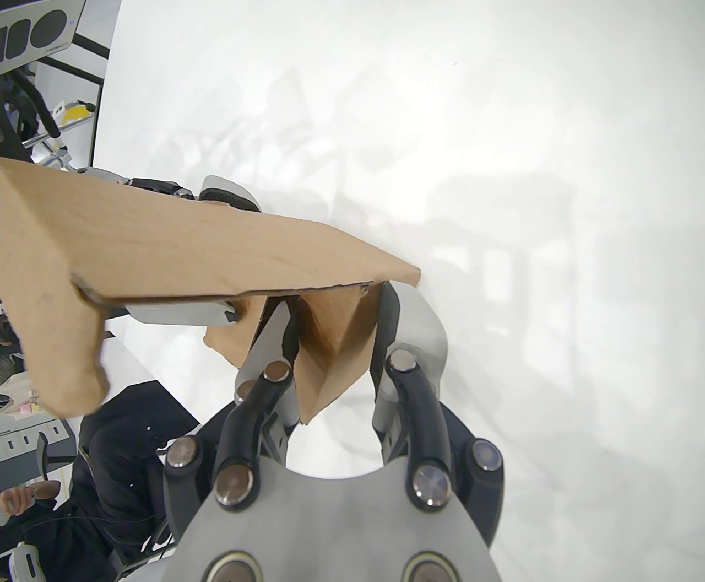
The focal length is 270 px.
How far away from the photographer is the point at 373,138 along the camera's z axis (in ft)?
0.62

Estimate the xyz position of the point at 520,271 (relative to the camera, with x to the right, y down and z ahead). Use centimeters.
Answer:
(9.8, -0.7, 15.3)

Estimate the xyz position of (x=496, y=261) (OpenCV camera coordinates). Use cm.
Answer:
(8.7, -1.3, 15.8)

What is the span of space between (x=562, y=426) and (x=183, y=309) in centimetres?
21.4

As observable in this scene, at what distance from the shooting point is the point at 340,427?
217mm

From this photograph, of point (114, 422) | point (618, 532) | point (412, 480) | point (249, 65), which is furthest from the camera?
point (114, 422)

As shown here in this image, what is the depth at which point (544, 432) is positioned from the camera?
0.15 meters

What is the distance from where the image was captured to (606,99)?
0.415 ft

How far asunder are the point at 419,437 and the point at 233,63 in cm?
33.1

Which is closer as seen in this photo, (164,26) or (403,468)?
(403,468)

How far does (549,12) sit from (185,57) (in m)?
0.34

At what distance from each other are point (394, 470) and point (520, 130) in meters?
0.18

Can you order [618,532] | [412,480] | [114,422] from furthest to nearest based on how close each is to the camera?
[114,422], [618,532], [412,480]

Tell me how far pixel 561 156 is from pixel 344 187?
13.5 cm

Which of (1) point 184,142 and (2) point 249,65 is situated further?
(1) point 184,142

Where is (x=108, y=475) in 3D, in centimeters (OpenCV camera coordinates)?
(-66.4, 52.4, 67.7)

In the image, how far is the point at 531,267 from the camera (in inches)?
5.90

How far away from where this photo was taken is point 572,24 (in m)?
0.13

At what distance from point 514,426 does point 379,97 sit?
23.2cm

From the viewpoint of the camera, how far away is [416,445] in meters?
0.06

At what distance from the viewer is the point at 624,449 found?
5.19 inches

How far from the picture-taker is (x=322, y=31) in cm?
19.9
